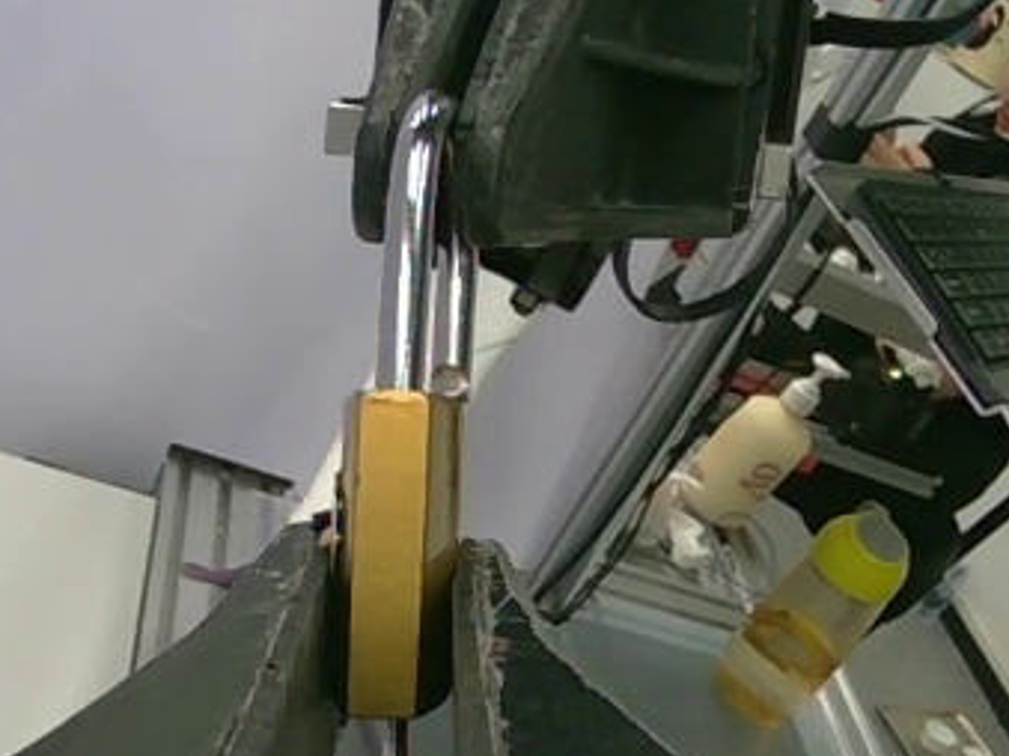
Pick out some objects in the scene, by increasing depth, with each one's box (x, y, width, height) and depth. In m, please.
1. yellow plastic bottle: [714, 503, 194, 223], 0.928 m
2. white pump bottle: [676, 354, 172, 176], 1.201 m

